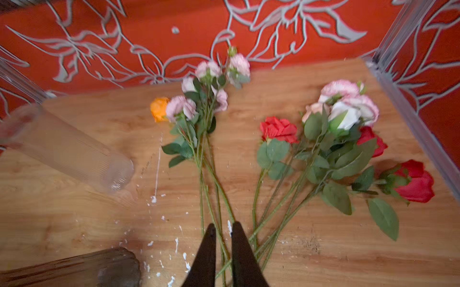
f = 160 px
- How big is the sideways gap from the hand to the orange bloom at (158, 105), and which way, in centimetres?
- Left: 16.8 centimetres
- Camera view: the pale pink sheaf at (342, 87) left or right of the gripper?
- Right
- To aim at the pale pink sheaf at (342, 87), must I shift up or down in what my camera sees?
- Up
